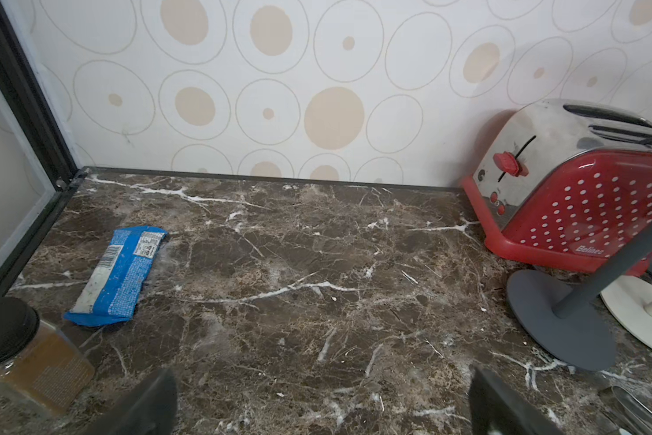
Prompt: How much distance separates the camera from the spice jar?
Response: 19.6 cm

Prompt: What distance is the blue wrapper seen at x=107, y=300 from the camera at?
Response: 31.3 cm

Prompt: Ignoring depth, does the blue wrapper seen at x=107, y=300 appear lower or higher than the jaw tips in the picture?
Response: higher

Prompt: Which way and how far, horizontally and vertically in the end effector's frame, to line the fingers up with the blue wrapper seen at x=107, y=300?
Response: left 22.8 cm / down 12.8 cm

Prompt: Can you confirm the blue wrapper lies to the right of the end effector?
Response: no

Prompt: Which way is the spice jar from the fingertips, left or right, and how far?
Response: left 20.6 cm

